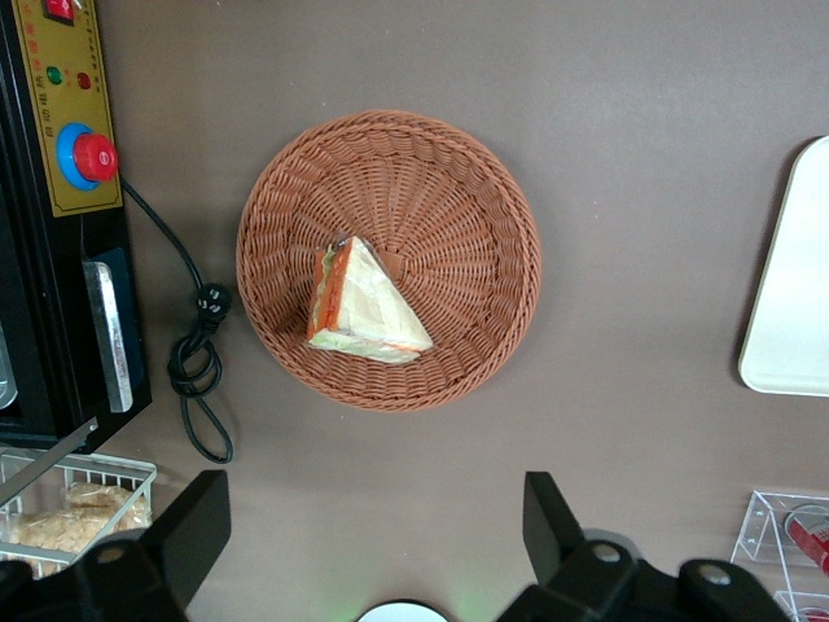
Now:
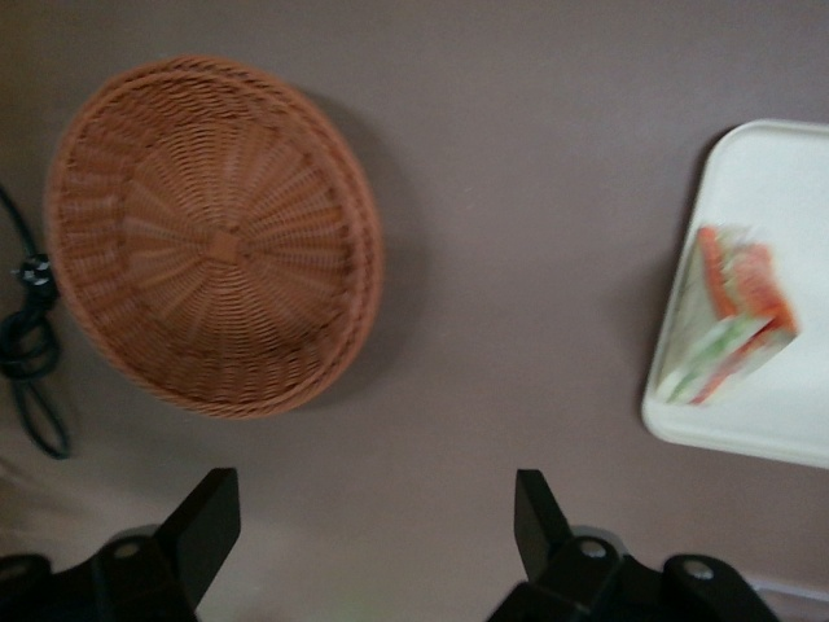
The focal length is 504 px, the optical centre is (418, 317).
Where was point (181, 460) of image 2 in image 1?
[336, 452]
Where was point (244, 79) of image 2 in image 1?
[425, 128]
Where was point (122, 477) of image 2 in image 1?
[279, 473]
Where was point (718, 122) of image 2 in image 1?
[801, 134]
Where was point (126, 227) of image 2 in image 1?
[291, 254]
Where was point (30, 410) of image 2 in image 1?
[193, 422]
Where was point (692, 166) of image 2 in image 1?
[779, 171]
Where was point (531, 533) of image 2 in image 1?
on the gripper
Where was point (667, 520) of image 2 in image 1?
[756, 456]
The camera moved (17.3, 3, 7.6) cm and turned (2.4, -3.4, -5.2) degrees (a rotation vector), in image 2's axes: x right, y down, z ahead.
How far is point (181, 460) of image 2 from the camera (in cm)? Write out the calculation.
In image 1: (336, 452)
Lens distortion: small
Corrected for the turn = (336, 452) rotated by (-2.4, 3.4, 5.2) degrees = (353, 467)
Shift in x = 353 - 181 = 172 px
Pixels from centre = 353 - 418 = -65 px
Depth = (focal length * move right - pixels from centre * move ahead) / shift = (504 * 17.3 - (-65) * 7.6) / 172 = (8719.2 - (-494)) / 172 = 9213.2 / 172 = 53.6 cm
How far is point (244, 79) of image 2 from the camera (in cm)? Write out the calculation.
In image 1: (425, 128)
Lens distortion: small
Corrected for the turn = (425, 128) rotated by (-2.4, 3.4, 5.2) degrees = (471, 154)
Shift in x = 471 - 244 = 227 px
Pixels from centre = 471 - 418 = 53 px
Depth = (focal length * move right - pixels from centre * move ahead) / shift = (504 * 17.3 - 53 * 7.6) / 227 = (8719.2 - 402.8) / 227 = 8316.4 / 227 = 36.6 cm
